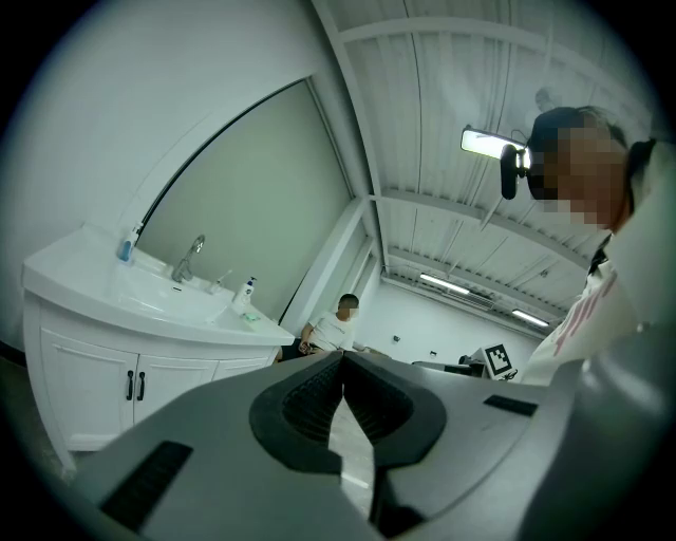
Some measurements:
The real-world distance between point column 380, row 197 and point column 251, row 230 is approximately 1.85 meters.
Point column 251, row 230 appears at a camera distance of 1.14 meters.
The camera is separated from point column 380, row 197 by 2.20 meters.
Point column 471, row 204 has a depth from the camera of 1.67 meters.
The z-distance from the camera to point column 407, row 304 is 4.49 meters.
